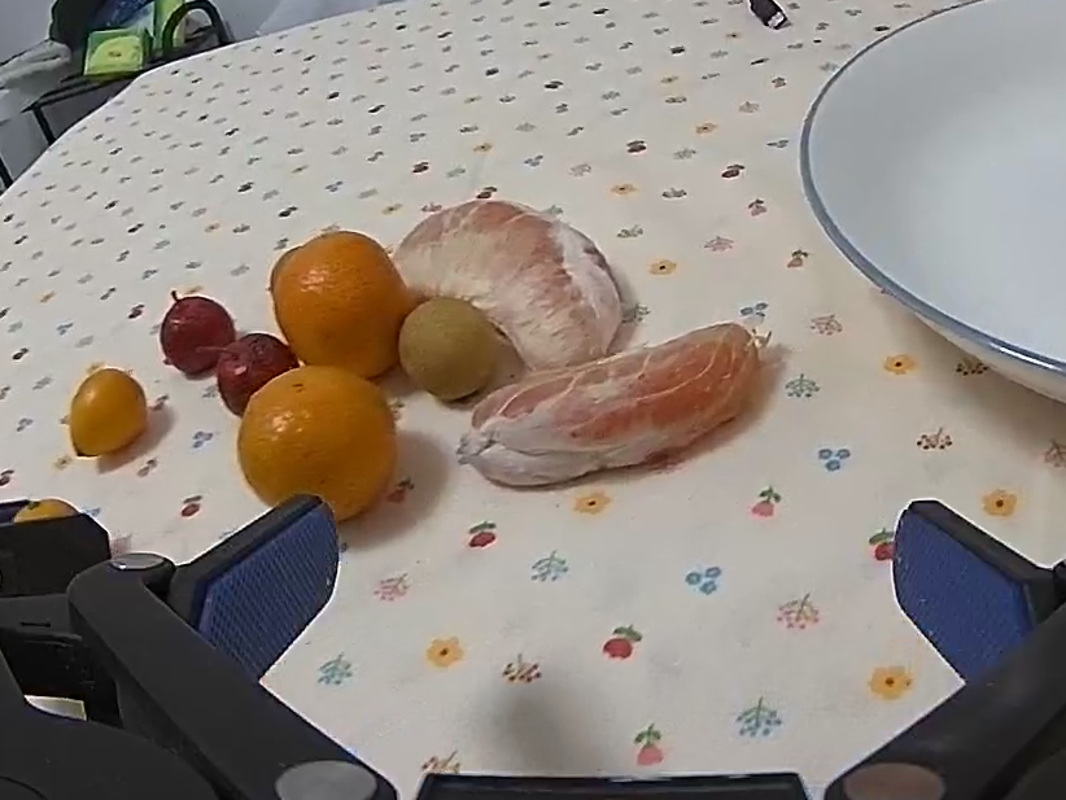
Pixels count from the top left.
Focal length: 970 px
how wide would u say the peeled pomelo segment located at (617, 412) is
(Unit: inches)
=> 1.0in
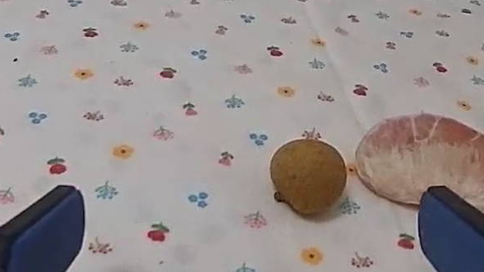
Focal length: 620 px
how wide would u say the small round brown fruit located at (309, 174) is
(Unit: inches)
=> 1.1in
